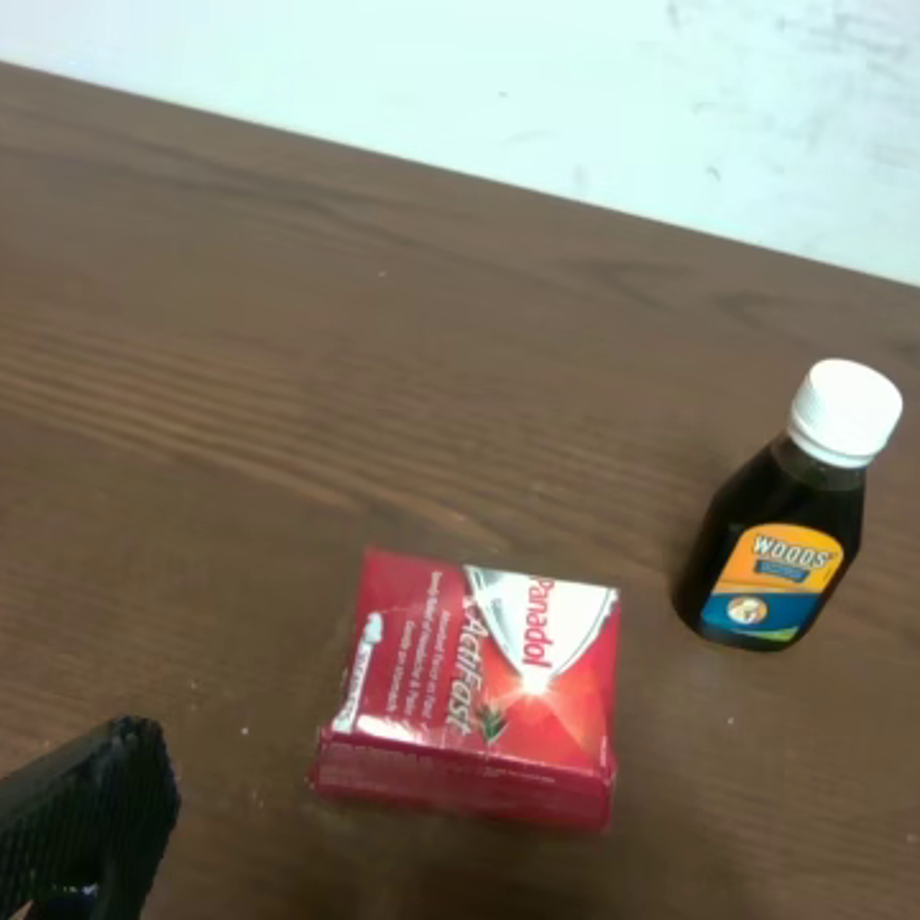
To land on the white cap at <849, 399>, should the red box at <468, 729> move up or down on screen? Up
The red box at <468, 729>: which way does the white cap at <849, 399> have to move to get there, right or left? Left
